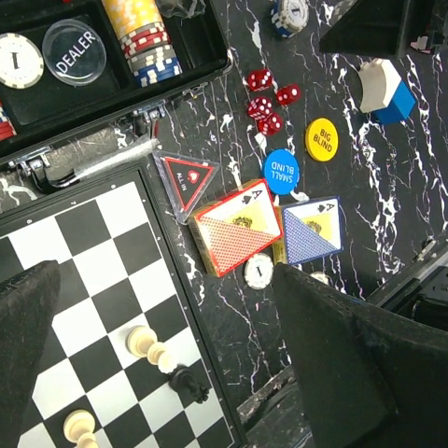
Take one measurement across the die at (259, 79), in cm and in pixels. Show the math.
Actual span ≈ 2.6 cm
Edge pixels: (247, 84), (272, 75)
Span in the image = √((272 − 247)² + (84 − 75)²) = 27 px
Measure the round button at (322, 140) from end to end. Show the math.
Actual span ≈ 5.1 cm
Edge pixels: (322, 118), (322, 161)
Span in the image = 161 − 118 = 43 px
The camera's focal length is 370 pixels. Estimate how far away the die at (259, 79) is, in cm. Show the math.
Distance from the camera = focal length × actual span ÷ span in the image = 370 × 2.6 ÷ 27 = 35.6 cm
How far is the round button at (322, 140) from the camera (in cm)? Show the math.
Distance from the camera = focal length × actual span ÷ span in the image = 370 × 5.1 ÷ 43 = 43.9 cm
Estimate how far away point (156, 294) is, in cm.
32.2
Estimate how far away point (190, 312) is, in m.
0.34
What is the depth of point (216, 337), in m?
0.38
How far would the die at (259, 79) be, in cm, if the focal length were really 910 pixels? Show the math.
Distance from the camera = focal length × actual span ÷ span in the image = 910 × 2.6 ÷ 27 = 87.6 cm
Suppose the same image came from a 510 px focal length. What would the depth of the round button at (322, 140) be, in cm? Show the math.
Distance from the camera = focal length × actual span ÷ span in the image = 510 × 5.1 ÷ 43 = 60.5 cm
